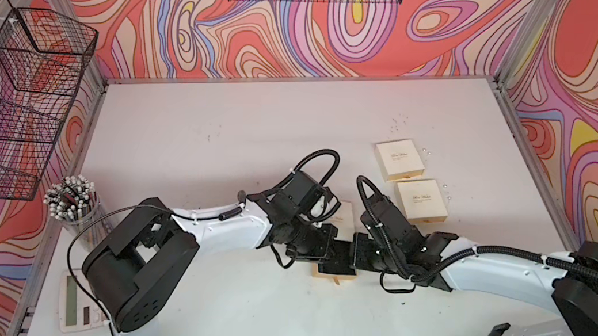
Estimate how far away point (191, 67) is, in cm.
122.3
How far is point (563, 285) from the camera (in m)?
0.461
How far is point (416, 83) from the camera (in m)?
1.247
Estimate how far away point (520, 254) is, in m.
0.540
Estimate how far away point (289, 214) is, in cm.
72.1
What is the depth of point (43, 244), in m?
0.961
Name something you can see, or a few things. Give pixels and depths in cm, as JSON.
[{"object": "cream drawer jewelry box", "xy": [400, 159], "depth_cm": 101.6}, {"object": "clear cup of pens", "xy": [75, 201], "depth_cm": 77.5}]
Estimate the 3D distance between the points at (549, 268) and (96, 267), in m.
0.526
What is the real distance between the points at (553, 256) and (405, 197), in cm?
46.1
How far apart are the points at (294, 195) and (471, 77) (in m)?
0.810
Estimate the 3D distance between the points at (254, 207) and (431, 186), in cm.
49.6
